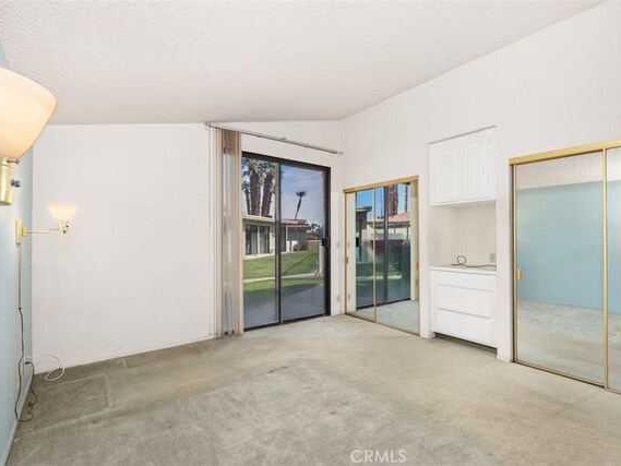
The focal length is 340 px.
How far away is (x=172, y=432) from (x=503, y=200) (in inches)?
134

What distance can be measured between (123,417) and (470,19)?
3.93 m

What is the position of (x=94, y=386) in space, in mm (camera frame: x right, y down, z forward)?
(-1795, 1280, 2845)

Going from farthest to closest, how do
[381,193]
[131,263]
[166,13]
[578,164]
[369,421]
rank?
[381,193] → [131,263] → [578,164] → [369,421] → [166,13]

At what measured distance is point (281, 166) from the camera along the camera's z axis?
4.79 metres

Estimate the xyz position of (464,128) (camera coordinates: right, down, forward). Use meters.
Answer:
(1.67, -1.13, 3.59)

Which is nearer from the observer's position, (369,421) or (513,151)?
(369,421)

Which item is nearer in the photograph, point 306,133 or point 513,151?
point 513,151

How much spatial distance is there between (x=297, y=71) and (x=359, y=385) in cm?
271

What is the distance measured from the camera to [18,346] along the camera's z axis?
247 cm

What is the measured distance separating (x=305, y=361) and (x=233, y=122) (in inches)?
117

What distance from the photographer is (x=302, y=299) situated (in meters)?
5.09

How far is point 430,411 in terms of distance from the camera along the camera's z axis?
2.32m

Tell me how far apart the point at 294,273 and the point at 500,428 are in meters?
3.23

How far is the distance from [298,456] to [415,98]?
3926mm

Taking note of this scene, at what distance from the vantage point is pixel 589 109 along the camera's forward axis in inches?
105

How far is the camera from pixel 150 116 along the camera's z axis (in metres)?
3.39

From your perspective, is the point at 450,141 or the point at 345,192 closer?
the point at 450,141

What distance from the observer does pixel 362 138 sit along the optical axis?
4980mm

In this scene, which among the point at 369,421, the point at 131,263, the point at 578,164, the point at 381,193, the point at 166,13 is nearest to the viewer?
the point at 166,13

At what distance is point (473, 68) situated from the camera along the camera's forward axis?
3485mm

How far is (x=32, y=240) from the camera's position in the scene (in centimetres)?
313

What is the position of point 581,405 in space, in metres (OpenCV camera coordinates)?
(1.96, 1.25, 2.37)
